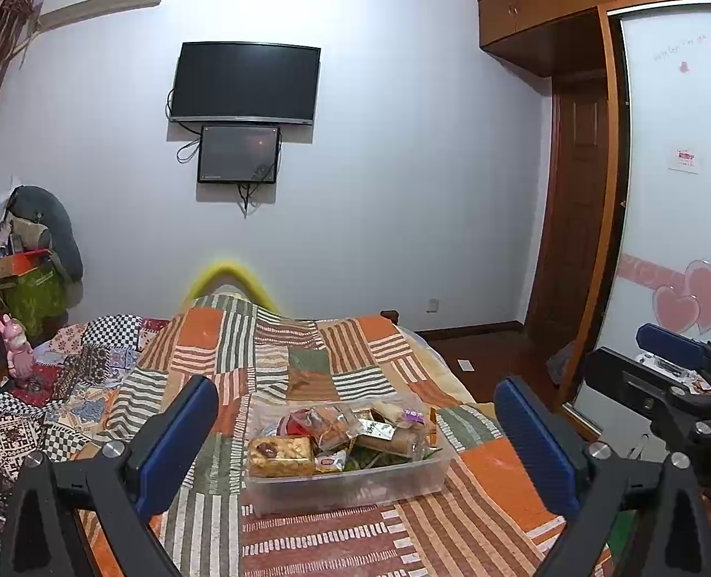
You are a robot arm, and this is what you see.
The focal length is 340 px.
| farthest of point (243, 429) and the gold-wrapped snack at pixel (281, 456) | Point (243, 429) |
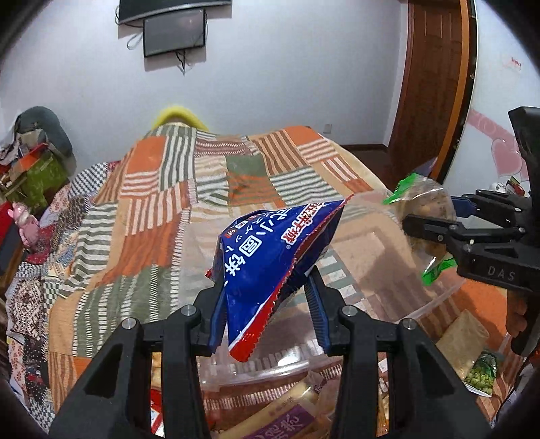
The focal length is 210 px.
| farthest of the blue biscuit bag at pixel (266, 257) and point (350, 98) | Point (350, 98) |
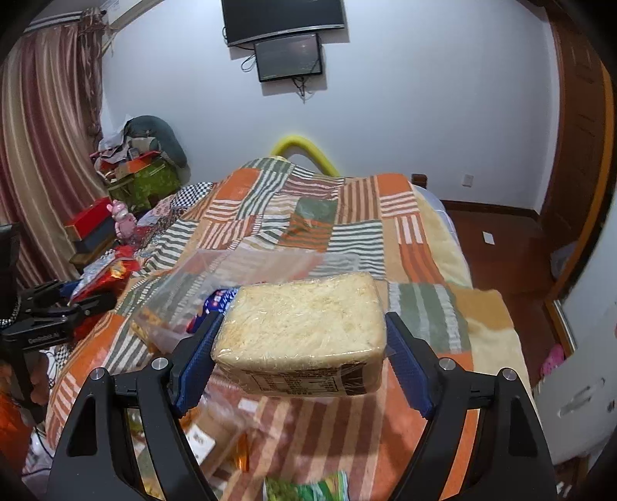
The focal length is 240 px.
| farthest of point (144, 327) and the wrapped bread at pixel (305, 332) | Point (144, 327) |
